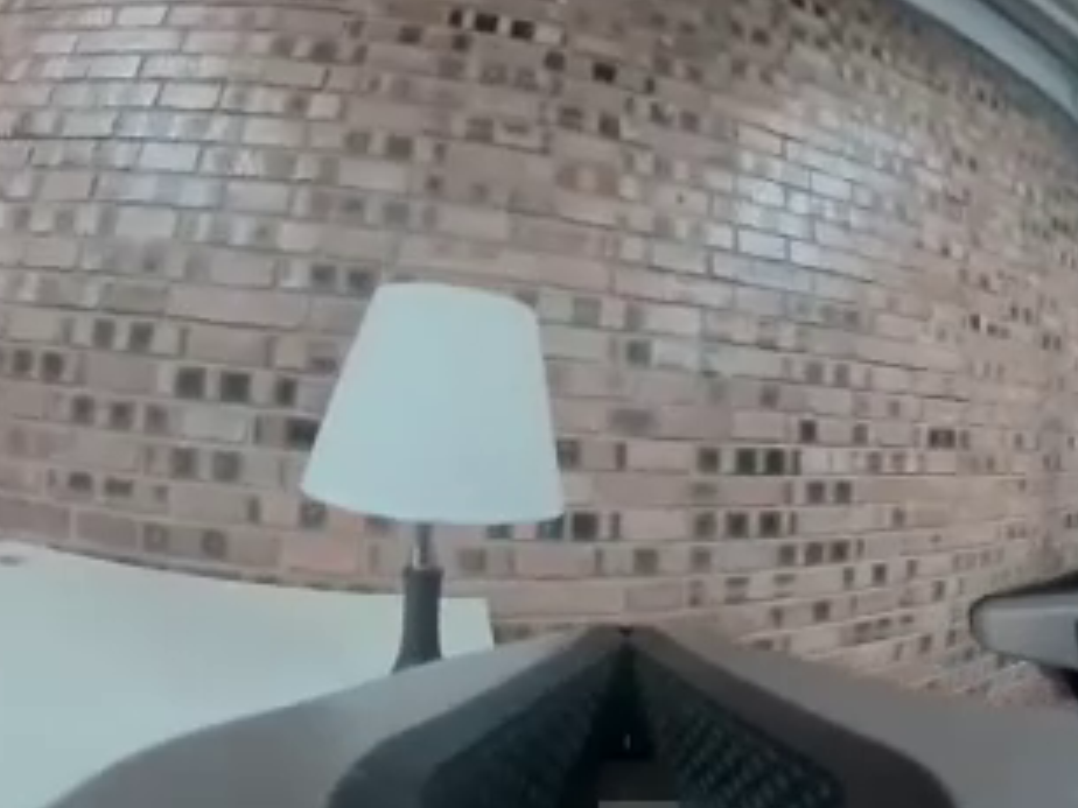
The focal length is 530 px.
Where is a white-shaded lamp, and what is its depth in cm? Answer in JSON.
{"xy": [435, 424], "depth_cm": 35.0}
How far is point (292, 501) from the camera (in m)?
0.704
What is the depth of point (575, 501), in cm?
84.1
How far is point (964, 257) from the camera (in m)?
1.231
